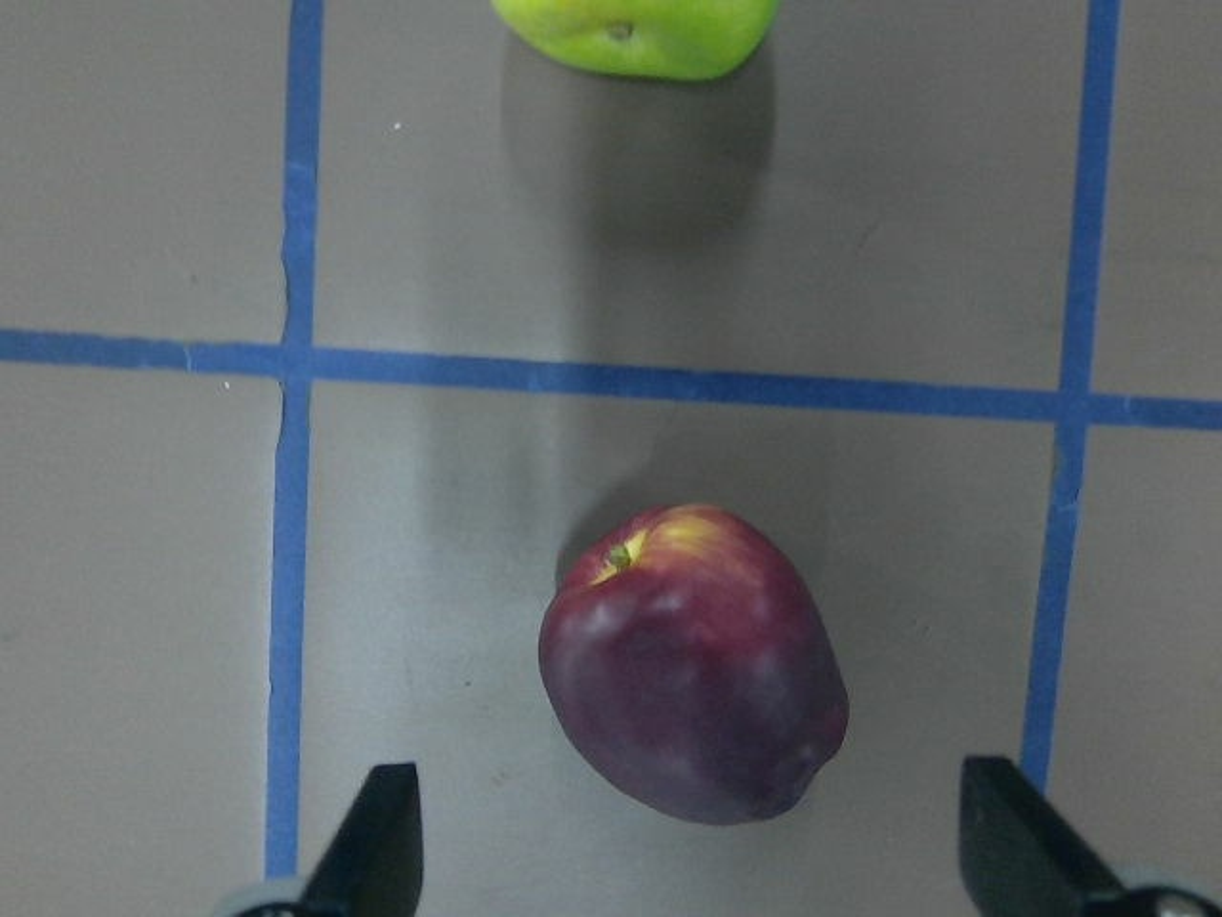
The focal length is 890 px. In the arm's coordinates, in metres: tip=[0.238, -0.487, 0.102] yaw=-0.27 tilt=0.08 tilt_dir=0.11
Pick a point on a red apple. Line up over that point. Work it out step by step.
Red apple: pixel (690, 667)
Where the gripper would land: (652, 676)
Error right in the image: about 0.009 m
Error up in the image: about 0.001 m
Image right, in the arm's axes = (cos(yaw), sin(yaw)) = (cos(-0.27), sin(-0.27)) = (0.964, -0.267)
Image up, in the arm's axes = (-sin(yaw), cos(yaw)) = (0.267, 0.964)
Move = error right * image right + error up * image up = 0.009 * (0.964, -0.267) + 0.001 * (0.267, 0.964) = (0.009, -0.001) m
Target = tip + move = (0.238, -0.487) + (0.009, -0.001) = (0.247, -0.488) m
Length of the move = sqrt(0.009^2 + (-0.001)^2) = 0.009 m
Lined up to begin with (within 0.02 m)? 0.009 < 0.02, so yes
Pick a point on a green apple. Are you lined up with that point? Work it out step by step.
Green apple: pixel (663, 39)
Where the gripper would land: (652, 676)
Error right in the image: about 0.008 m
Error up in the image: about 0.158 m
Image right, in the arm's axes = (cos(yaw), sin(yaw)) = (cos(-0.27), sin(-0.27)) = (0.964, -0.267)
Image up, in the arm's axes = (-sin(yaw), cos(yaw)) = (0.267, 0.964)
Move = error right * image right + error up * image up = 0.008 * (0.964, -0.267) + 0.158 * (0.267, 0.964) = (0.050, 0.150) m
Target = tip + move = (0.238, -0.487) + (0.050, 0.150) = (0.288, -0.337) m
Length of the move = sqrt(0.050^2 + 0.150^2) = 0.158 m
Lined up (within 0.02 m)? 0.158 >= 0.02, so no
